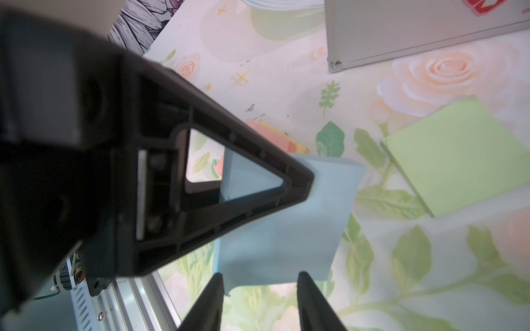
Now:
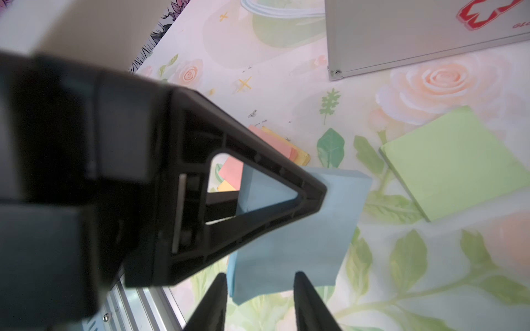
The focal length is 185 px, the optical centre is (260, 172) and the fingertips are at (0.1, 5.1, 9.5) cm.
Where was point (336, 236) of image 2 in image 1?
[327, 229]
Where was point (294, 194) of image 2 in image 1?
[279, 181]
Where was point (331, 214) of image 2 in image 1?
[321, 204]
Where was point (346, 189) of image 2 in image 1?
[336, 177]
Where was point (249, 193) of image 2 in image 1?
[229, 179]
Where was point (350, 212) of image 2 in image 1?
[341, 203]
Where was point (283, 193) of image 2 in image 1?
[267, 180]
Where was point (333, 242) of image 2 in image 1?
[324, 236]
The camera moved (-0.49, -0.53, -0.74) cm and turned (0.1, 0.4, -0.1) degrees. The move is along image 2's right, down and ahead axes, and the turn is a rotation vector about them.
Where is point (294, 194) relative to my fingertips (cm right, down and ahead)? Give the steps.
Match in image 1: (279, 181)
Lens distortion: small, but non-square pixels can throw off triangulation
Depth ≈ 10.2 cm
Right of the camera = (x - centre x) · depth / focal length = (294 - 260) · 10.2 / 185 = 1.9 cm
Down from the camera = (y - centre y) · depth / focal length = (194 - 172) · 10.2 / 185 = 1.2 cm
Offset = (right, down, depth) - fingertips = (1.9, 1.2, 10.2) - (0.1, 5.1, 9.5) = (1.8, -3.9, 0.7) cm
Is that point where the fingertips would close? no
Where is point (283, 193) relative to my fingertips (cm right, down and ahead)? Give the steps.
Match in image 1: (267, 180)
Lens distortion: small, but non-square pixels can throw off triangulation
Depth ≈ 10.1 cm
Right of the camera ≈ 1.3 cm
Down from the camera ≈ 1.0 cm
Offset = (right, down, depth) - fingertips = (1.3, 1.0, 10.1) - (0.1, 5.1, 9.5) = (1.2, -4.1, 0.6) cm
Is that point where the fingertips would close? no
